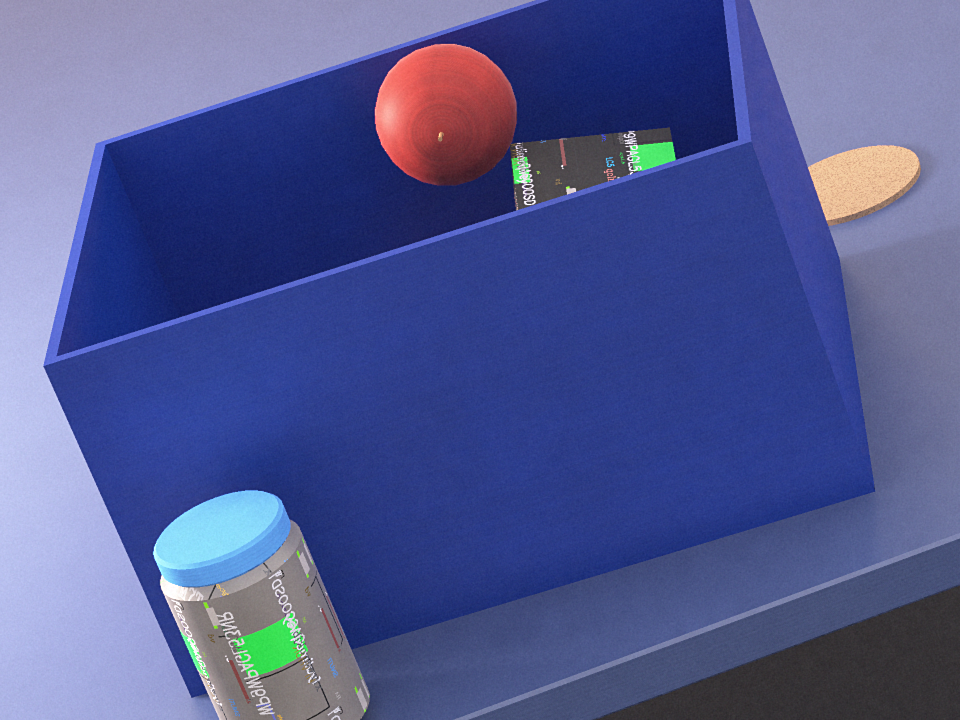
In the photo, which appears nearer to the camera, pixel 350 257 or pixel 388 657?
pixel 388 657

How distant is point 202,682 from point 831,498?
36.7 cm

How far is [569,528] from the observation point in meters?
2.286

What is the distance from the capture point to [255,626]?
219.0 cm

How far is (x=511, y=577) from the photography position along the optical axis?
230.0 centimetres

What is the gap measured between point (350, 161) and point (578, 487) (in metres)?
0.329

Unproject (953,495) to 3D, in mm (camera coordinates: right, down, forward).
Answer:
(254, 73, 2240)

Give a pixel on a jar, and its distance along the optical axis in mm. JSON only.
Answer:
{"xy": [257, 613], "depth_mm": 2187}

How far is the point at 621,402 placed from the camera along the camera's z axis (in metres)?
2.251

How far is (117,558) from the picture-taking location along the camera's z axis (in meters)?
2.524

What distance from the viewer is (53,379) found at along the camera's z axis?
7.379ft

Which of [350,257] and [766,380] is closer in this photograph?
[766,380]

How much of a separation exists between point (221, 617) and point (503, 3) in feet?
3.363

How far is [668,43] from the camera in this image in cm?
247.3

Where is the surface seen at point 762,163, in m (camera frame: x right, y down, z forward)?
(0.149, -0.104, 2.207)

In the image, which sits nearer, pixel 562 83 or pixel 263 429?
pixel 263 429

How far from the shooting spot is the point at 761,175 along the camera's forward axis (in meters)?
2.191

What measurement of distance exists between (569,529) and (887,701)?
1175 millimetres
